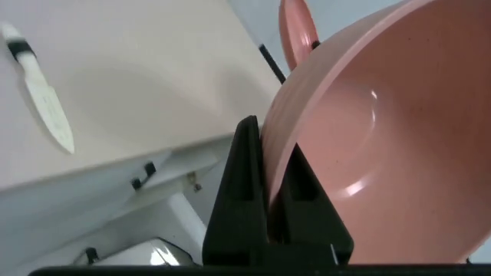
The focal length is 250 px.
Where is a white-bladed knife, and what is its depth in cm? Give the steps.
Pixel: (42, 91)
Edge pixels: (29, 91), (47, 83)
Size in pixels = √((47 − 29)² + (91 − 83)²) = 20 px
Real size ≈ 2.4 cm
Depth = focal length × real size / size in pixels = 250 × 2.4 / 20 = 30.0 cm
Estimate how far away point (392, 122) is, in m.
0.160
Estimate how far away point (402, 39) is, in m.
0.121
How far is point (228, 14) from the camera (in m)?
0.862
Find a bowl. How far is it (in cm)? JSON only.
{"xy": [376, 130], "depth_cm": 16.3}
